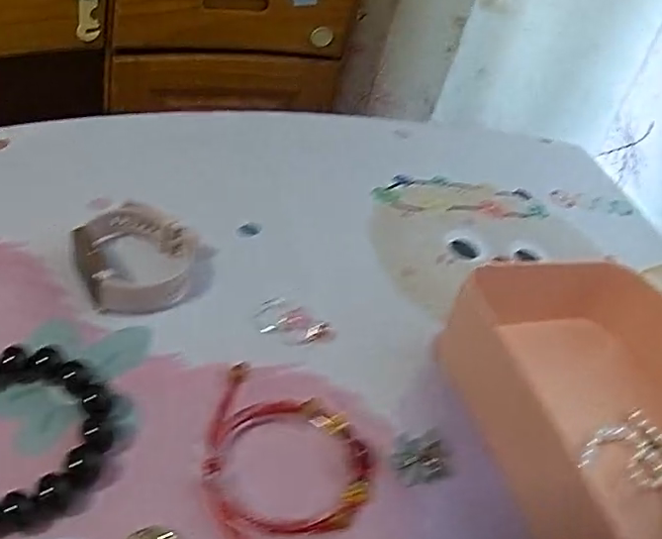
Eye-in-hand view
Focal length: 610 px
The distance between the lens and the spot at pixel <375, 195> is 15.6 inches.
The image puts the spot at pixel <254, 60> at a depth of 33.6 inches.
The spot at pixel <390, 418> sits 10.3 inches from the camera.
Looking through the camera, the spot at pixel <388, 78> is about 30.4 inches away.
The camera sees the spot at pixel <349, 75> at a depth of 35.5 inches.
Measured from the camera, the spot at pixel <298, 169> is 15.8 inches away.
The spot at pixel <375, 195> and the spot at pixel <224, 312> sit about 5.8 inches from each other.
